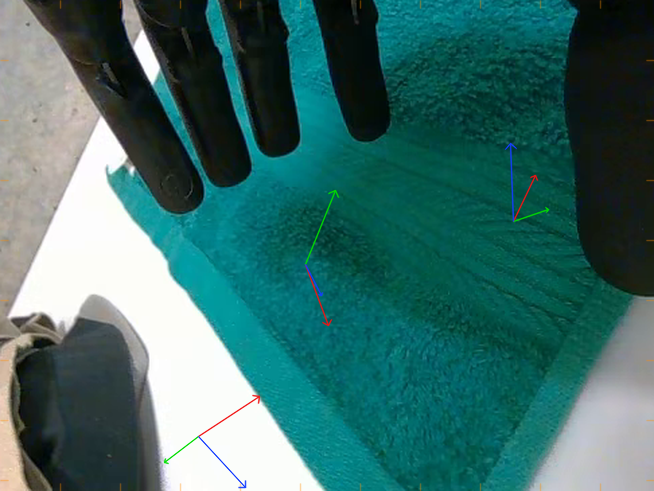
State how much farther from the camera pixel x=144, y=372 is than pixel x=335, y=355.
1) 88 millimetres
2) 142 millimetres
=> 1)
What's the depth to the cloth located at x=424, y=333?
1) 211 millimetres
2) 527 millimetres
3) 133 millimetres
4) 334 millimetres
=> 3)
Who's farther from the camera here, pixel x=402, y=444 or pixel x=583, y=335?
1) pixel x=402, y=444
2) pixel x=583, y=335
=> 1)
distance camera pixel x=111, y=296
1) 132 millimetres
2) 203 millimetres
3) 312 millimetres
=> 3)
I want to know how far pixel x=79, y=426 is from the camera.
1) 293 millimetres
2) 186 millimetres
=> 2)
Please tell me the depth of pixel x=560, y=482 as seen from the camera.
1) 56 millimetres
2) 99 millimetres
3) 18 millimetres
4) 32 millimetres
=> 2)
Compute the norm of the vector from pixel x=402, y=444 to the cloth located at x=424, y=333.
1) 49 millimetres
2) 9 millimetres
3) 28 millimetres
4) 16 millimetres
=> 3)
